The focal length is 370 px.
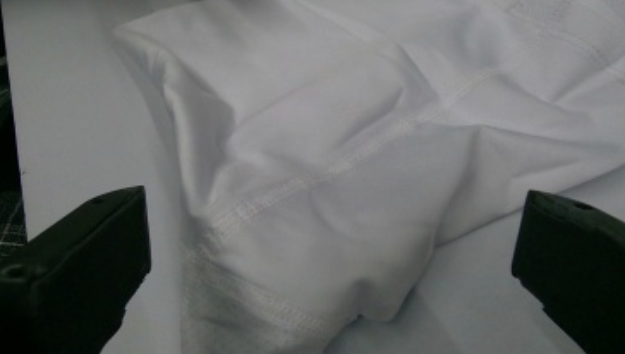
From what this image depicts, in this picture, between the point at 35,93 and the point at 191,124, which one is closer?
the point at 191,124

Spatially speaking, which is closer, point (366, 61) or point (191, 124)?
point (191, 124)

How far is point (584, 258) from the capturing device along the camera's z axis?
73 mm

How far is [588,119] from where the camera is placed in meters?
0.156

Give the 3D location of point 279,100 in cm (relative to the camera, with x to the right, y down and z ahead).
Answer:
(-1.6, -3.5, 17.1)

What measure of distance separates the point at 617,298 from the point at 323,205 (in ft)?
0.240

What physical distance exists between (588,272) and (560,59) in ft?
0.430

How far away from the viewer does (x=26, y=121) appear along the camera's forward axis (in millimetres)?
188

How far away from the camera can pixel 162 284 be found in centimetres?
13.4

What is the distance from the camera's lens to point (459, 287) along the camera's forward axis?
12.7 centimetres

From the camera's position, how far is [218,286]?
105mm

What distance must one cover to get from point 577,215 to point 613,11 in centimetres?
15.8

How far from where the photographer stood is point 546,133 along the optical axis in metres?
0.156

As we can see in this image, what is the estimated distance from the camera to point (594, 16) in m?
0.175

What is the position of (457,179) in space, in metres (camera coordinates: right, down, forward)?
(0.049, 0.001, 0.128)

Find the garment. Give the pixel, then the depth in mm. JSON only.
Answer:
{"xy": [376, 93], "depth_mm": 157}

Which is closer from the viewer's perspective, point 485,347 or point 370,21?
point 485,347

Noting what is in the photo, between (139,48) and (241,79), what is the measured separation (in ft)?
0.215
